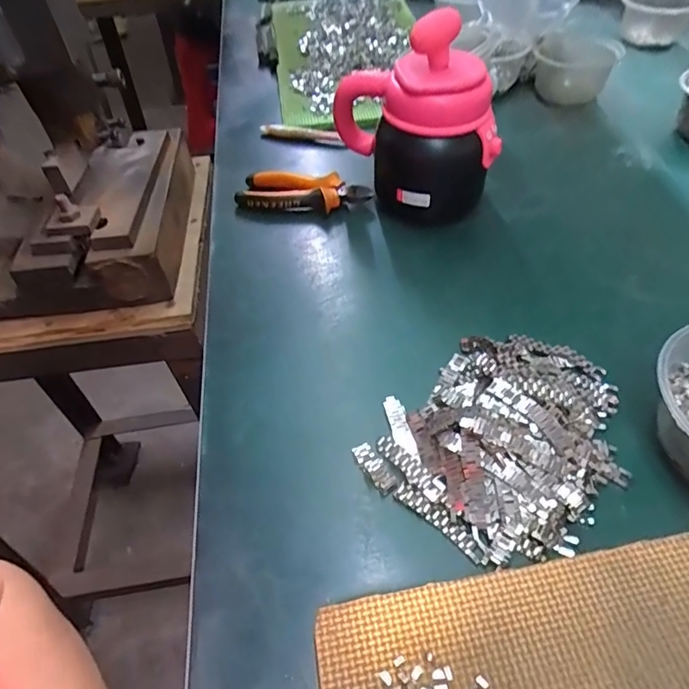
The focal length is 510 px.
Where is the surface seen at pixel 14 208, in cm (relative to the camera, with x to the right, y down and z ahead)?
(-32.1, -13.2, 49.3)

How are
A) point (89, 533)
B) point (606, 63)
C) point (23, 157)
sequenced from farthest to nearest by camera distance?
point (89, 533)
point (606, 63)
point (23, 157)

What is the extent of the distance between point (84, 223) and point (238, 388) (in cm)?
20.4

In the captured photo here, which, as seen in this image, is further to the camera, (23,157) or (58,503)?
(58,503)

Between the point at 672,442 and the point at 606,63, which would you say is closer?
the point at 672,442

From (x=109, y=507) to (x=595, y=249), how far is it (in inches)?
42.62

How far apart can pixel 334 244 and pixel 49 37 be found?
289 millimetres

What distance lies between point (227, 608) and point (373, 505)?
0.111 meters

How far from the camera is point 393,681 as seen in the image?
0.875ft

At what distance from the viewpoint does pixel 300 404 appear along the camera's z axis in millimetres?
407

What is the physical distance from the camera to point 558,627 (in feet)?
0.935

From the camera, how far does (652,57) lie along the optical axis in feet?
2.424

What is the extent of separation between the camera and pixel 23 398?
1.172 meters

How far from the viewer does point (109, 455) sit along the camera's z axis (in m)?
1.148

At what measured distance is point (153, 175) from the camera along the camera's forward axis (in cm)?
50.8

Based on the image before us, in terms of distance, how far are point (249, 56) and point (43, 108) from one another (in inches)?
19.68

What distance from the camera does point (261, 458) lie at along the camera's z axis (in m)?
0.377

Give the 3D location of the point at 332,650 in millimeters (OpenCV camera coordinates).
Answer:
(-6, 170, 281)

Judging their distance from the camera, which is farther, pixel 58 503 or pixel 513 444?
pixel 58 503

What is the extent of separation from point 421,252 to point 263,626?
36.0 cm

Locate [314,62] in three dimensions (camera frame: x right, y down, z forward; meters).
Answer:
(-0.046, -0.433, 0.778)

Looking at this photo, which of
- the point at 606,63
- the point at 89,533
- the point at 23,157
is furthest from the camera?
the point at 89,533

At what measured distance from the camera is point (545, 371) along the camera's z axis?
15.42 inches
